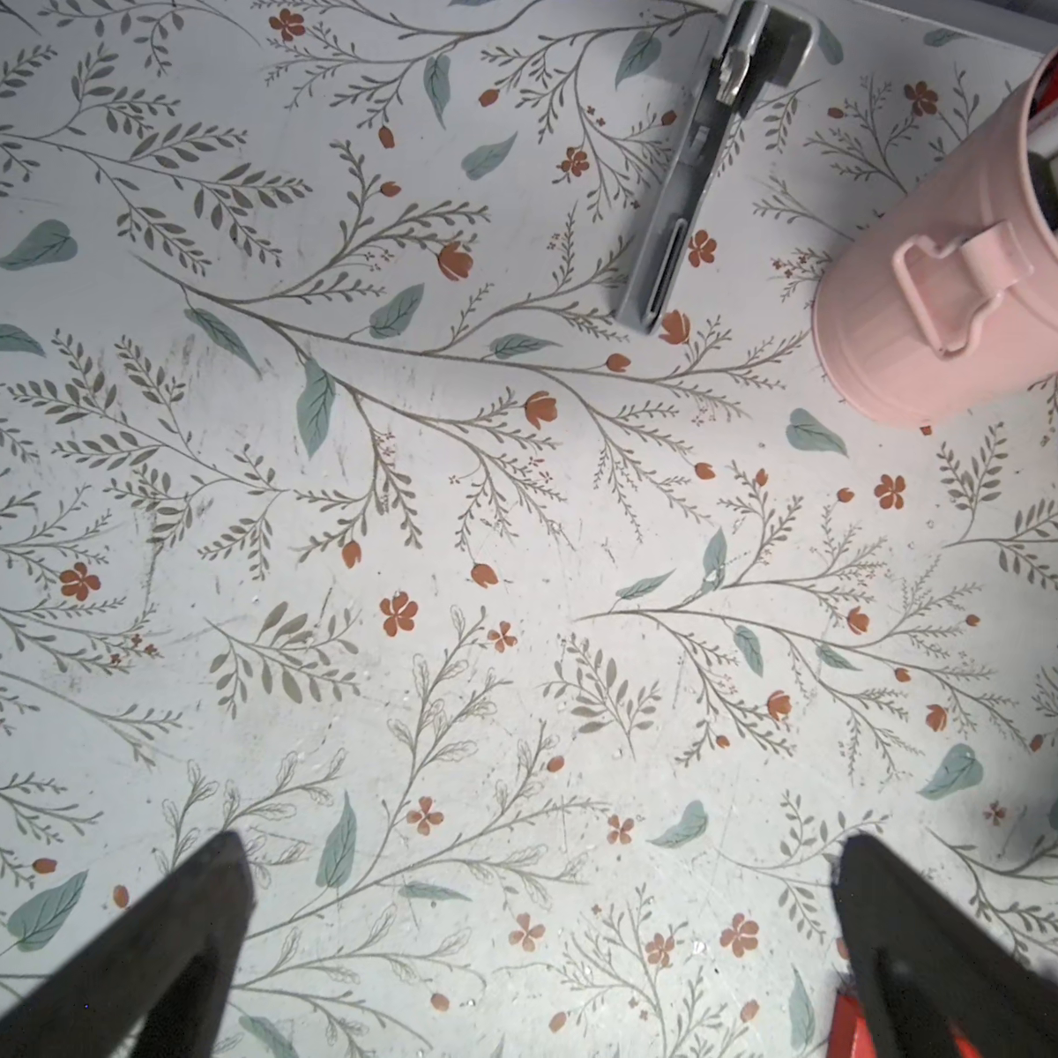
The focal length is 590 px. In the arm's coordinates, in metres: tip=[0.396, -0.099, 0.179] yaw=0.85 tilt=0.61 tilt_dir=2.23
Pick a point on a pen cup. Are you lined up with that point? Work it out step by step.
Pen cup: pixel (957, 306)
Spot straight below the gripper: (498, 708)
Gap right in the image ≈ 0.154 m
Gap up in the image ≈ 0.137 m
Image right, in the arm's axes = (cos(yaw), sin(yaw)) = (cos(0.85), sin(0.85)) = (0.660, 0.751)
Image up, in the arm's axes = (-sin(yaw), cos(yaw)) = (-0.751, 0.660)
Move = gap right * image right + gap up * image up = 0.154 * (0.660, 0.751) + 0.137 * (-0.751, 0.660) = (-0.001, 0.206) m
Target = tip + move = (0.396, -0.099) + (-0.001, 0.206) = (0.395, 0.107) m
Length of the move = sqrt((-0.001)^2 + 0.206^2) = 0.206 m
Lined up (within 0.02 m)? 0.206 >= 0.02, so no
